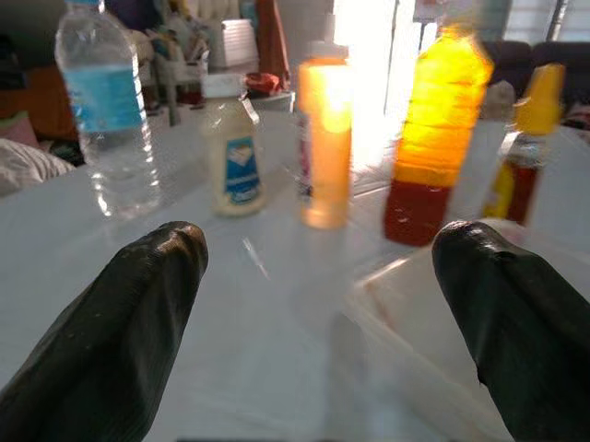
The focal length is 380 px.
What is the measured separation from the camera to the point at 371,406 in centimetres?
21.3

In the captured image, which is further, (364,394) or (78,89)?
(78,89)

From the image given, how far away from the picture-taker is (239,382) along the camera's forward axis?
0.736ft

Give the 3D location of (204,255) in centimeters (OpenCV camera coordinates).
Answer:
(-2.5, 0.9, 10.1)

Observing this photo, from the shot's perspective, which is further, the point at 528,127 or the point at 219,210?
the point at 219,210

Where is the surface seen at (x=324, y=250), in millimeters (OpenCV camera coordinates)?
(24, 25, 349)

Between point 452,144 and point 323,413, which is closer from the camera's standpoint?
point 323,413

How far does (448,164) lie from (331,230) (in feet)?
0.416

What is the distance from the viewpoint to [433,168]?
1.046 ft

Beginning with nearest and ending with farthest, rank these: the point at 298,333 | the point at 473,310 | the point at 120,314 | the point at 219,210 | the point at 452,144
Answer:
1. the point at 120,314
2. the point at 473,310
3. the point at 298,333
4. the point at 452,144
5. the point at 219,210

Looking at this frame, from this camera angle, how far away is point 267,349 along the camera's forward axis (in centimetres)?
24.6

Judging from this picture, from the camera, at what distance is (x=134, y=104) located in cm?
36.6

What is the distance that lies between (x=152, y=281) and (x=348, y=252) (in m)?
0.288

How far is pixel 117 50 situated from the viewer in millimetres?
343

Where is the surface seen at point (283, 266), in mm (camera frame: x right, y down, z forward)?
(-13, 38, 327)

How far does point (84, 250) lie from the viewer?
347 mm

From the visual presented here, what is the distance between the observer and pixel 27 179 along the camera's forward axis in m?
0.882

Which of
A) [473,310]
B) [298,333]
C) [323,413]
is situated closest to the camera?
[473,310]

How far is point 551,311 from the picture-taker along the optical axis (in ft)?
0.203

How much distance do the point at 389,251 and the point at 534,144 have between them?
151 mm

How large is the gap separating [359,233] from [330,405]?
19.3 centimetres

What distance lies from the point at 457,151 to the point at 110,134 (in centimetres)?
31.9

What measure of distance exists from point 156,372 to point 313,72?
0.293m
